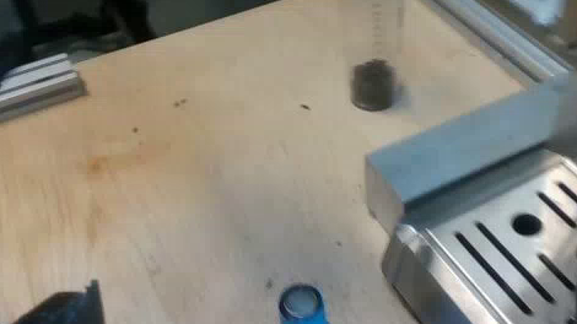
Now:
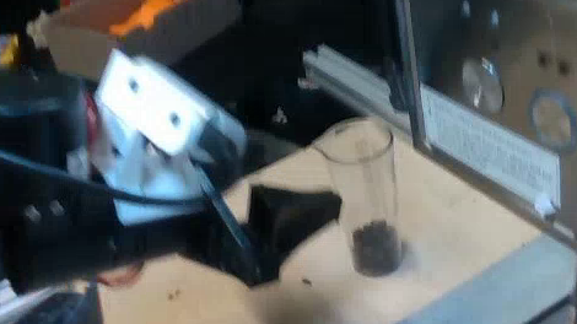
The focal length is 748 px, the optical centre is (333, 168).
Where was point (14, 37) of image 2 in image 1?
out of view
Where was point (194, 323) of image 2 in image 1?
[199, 131]
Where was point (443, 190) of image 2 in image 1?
[444, 41]
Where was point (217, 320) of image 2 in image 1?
[220, 131]
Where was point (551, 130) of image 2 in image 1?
out of view
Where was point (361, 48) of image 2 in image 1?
out of view
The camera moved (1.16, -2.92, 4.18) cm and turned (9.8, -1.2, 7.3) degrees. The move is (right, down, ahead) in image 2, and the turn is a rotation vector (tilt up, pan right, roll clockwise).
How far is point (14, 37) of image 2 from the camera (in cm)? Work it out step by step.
Same point in image 1: out of view, so can't triangulate
Depth: about 119.1 cm
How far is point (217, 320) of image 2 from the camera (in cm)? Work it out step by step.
Same point in image 1: (220, 131)
Lens distortion: small
With the camera's turn undone = (220, 131) rotated by (-9.8, 1.2, -7.3) degrees = (240, 273)
Disparity in y = 273 - 320 = -47 px
Pixels from centre = 273 - 168 = 105 px
Depth = (focal length * move down - pixels from centre * move ahead) / disparity = (748 * (-2.92) - 105 * 4.18) / (-47) = (-2184.16 - 438.9) / (-47) = -2623.06 / (-47) = 55.8 cm
